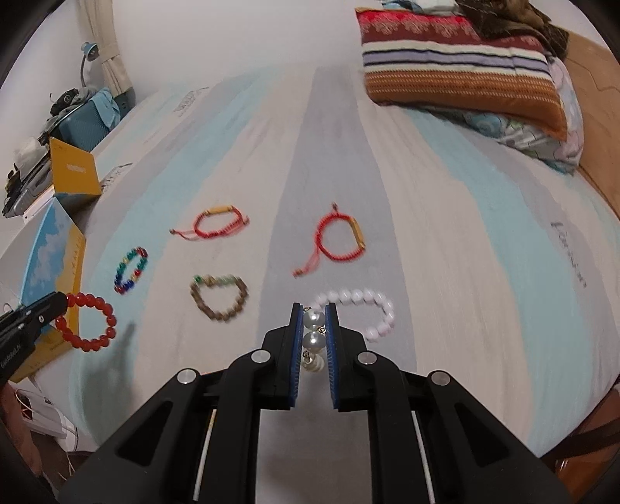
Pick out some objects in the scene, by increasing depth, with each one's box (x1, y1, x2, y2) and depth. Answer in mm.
multicolored bead bracelet: [114, 247, 148, 295]; 236 mm
brown bead bracelet: [190, 275, 248, 321]; 238 mm
red braided bracelet: [293, 203, 365, 277]; 256 mm
red braided bracelet: [170, 205, 249, 241]; 286 mm

